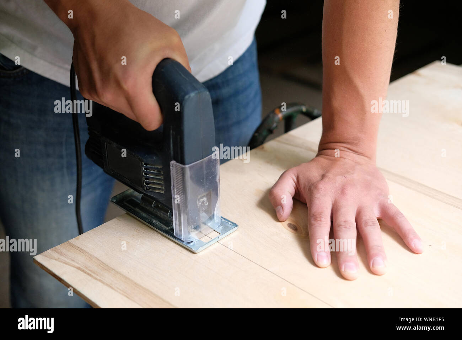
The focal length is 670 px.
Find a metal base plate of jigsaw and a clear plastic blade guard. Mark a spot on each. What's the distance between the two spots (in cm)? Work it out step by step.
Metal base plate of jigsaw: at (165, 220), depth: about 70.9 cm
Clear plastic blade guard: at (195, 198), depth: about 66.6 cm
Gap in the image plane: about 4.3 cm
Depth gap = 70.9 - 66.6 = 4.3 cm
Straight-line distance = sqrt(gap in the image plane^2 + depth gap^2) = sqrt(4.3^2 + 4.3^2) = 6.1 cm
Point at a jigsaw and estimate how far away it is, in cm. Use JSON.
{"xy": [165, 161], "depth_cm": 65.5}
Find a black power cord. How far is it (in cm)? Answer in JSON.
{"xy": [78, 146], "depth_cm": 81.1}
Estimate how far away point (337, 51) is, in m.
0.775
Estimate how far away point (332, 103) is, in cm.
79.1
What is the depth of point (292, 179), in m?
0.762
